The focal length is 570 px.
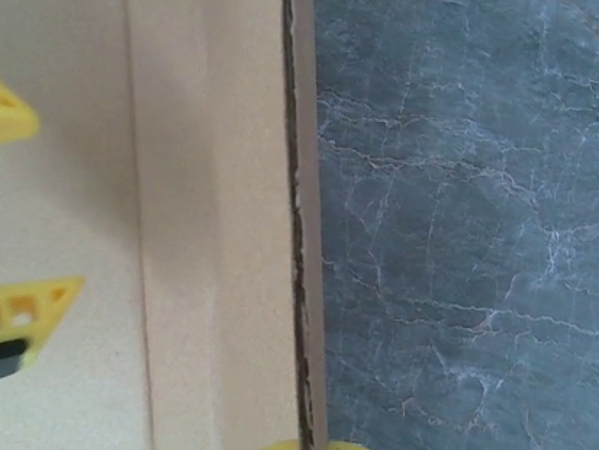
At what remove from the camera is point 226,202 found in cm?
26.9

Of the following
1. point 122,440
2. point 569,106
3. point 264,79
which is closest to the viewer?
point 569,106

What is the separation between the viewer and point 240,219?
268 mm

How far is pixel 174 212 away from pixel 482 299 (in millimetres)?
150

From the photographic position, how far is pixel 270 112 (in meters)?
0.27

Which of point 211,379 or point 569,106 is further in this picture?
point 211,379

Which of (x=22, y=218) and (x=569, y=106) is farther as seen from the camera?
(x=22, y=218)

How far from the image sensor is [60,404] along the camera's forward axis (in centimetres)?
29.6

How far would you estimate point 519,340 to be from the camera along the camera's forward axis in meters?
0.25

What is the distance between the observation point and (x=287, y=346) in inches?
10.49

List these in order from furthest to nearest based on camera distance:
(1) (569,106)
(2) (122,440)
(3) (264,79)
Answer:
(2) (122,440)
(3) (264,79)
(1) (569,106)

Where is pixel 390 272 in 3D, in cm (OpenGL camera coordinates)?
(4.3, -2.2, -26.3)

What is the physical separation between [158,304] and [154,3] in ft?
0.47

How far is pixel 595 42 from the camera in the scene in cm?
23.4

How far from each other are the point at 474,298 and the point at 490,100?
8.8cm

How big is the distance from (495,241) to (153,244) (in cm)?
16.2

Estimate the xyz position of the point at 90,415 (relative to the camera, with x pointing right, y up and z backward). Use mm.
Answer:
(-108, -99, -292)

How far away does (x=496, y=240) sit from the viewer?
0.25 m

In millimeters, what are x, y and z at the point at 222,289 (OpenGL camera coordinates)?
(-36, -31, -270)

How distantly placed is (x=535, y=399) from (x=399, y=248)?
93 mm

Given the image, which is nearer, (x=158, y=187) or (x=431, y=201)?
(x=431, y=201)

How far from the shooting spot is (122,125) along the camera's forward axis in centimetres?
28.2

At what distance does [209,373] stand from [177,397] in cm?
2.2
